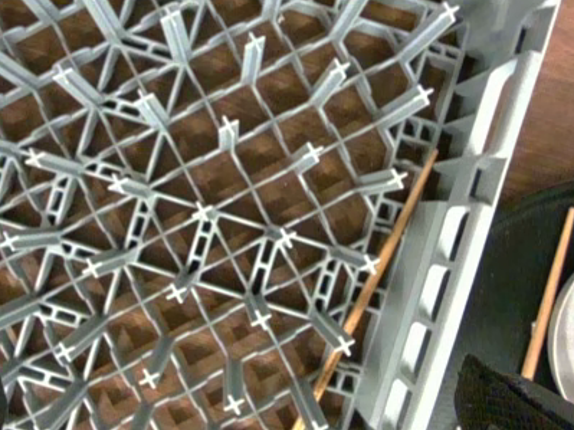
Operator: How much distance separates the camera from the point at (42, 354)? Answer in a sentence.
Robot: I'd say 33.8 centimetres.
Operator: Range to the point at (76, 181)? Tell me briefly.
Robot: About 34.6 centimetres from the camera.
Operator: Does the gap between the lens and the point at (440, 197) exceed 20 centimetres?
Robot: yes
Operator: How far does the point at (282, 81) lie from the point of view of this shot? Tell me briefly.
Robot: Estimated at 36.6 centimetres.
Operator: What's the camera's distance to the point at (363, 414)? Tell me briefly.
Robot: Roughly 34.2 centimetres.
Operator: distance camera the point at (520, 338)
Tell me briefly.
Robot: 39.3 centimetres from the camera.
Operator: How far away does the point at (125, 239) sit from the point where this was shot? Tell me briefly.
Robot: Roughly 34.7 centimetres.
